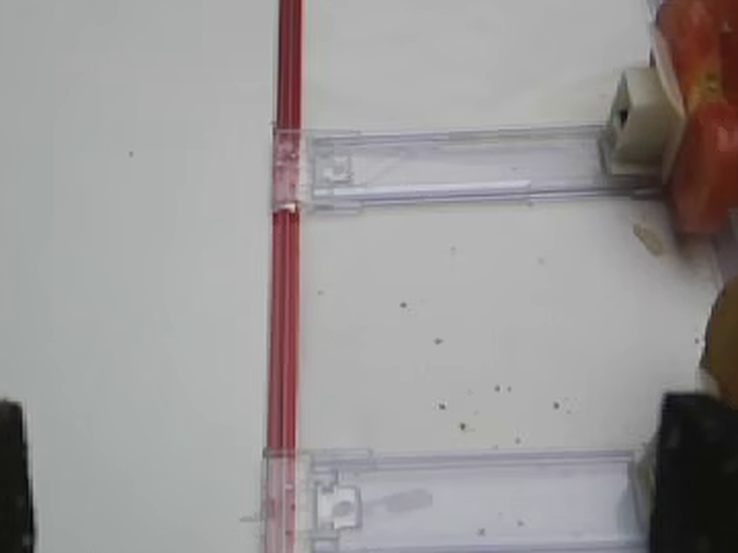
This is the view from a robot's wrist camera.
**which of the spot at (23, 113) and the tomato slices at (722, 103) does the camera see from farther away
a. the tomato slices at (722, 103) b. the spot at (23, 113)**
b.

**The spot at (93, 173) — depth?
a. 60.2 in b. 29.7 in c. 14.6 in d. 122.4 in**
c.

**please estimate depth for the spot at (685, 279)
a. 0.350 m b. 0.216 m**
a.

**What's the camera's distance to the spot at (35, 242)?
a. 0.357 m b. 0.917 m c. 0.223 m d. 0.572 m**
a.

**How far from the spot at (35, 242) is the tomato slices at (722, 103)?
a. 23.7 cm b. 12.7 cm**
a.

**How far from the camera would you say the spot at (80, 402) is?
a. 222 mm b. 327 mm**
b.

